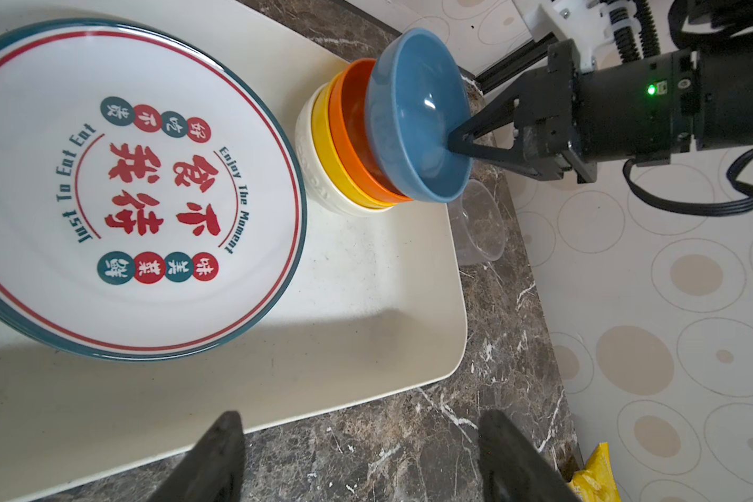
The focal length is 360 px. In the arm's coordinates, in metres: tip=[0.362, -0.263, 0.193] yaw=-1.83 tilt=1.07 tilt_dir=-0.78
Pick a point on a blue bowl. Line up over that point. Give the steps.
Blue bowl: at (418, 115)
Spot straight below the gripper: (161, 413)
Error right in the image ≈ 0.128 m
Error up in the image ≈ 0.210 m
Image right, in the arm's axes = (cos(yaw), sin(yaw)) = (cos(-1.83), sin(-1.83)) = (-0.256, -0.967)
Image up, in the arm's axes = (-sin(yaw), cos(yaw)) = (0.967, -0.256)
Move = error right * image right + error up * image up = 0.128 * (-0.256, -0.967) + 0.210 * (0.967, -0.256) = (0.170, -0.178) m
Goal = tip + move = (0.362, -0.263) + (0.170, -0.178) = (0.532, -0.441) m
Distance to move = sqrt(0.170^2 + (-0.178)^2) = 0.246 m
Lined up before the move (within 0.02 m)? 0.246 >= 0.02, so no
